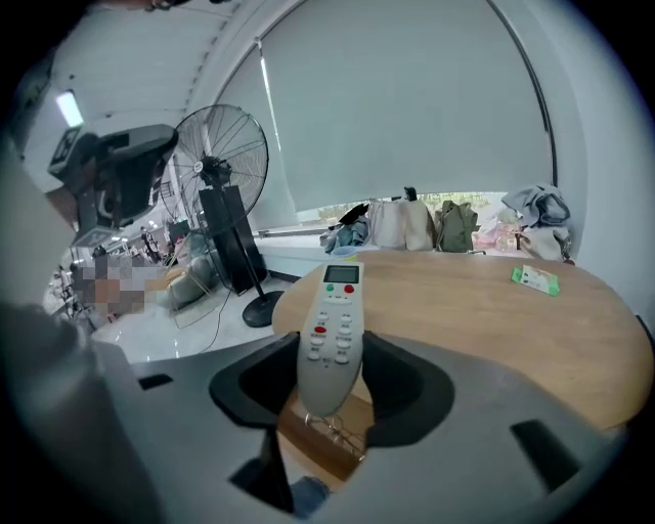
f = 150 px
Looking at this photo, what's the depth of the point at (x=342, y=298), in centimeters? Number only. 11.6
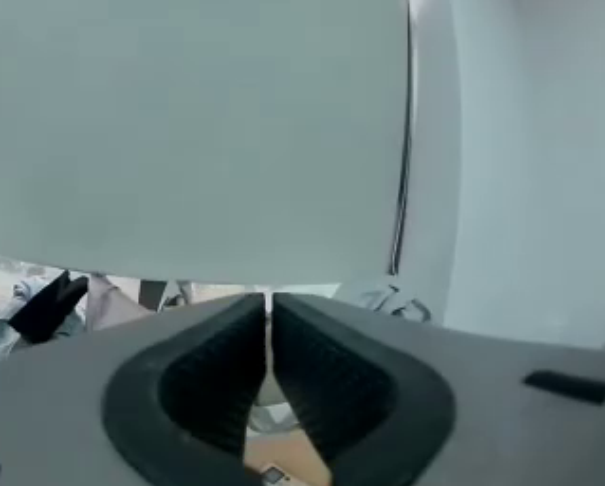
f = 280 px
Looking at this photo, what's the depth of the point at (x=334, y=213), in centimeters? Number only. 102.2
